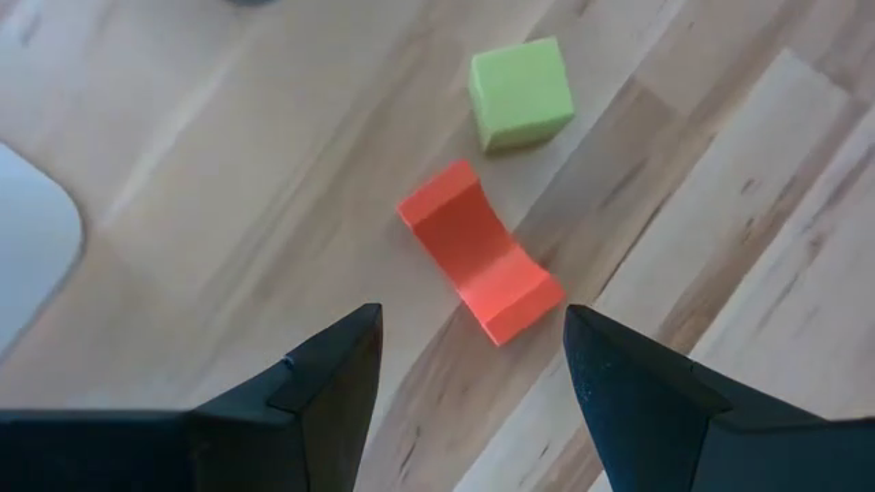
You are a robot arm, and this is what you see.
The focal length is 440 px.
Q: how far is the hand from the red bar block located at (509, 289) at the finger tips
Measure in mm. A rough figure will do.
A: 54 millimetres
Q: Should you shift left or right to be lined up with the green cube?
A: right
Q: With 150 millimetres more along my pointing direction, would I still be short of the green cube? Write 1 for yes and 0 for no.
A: 0
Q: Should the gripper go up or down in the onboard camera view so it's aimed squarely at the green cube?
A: up
